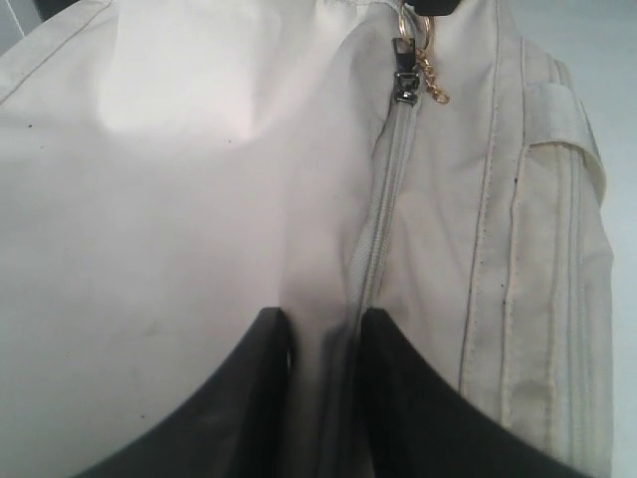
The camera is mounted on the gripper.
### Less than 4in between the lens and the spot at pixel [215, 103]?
No.

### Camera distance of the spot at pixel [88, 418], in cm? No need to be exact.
15cm.

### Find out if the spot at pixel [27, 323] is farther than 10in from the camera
No.

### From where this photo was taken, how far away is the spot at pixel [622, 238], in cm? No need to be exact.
33cm.

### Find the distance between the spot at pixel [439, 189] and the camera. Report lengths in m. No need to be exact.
0.18m.

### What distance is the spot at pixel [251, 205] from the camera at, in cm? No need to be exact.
20cm.

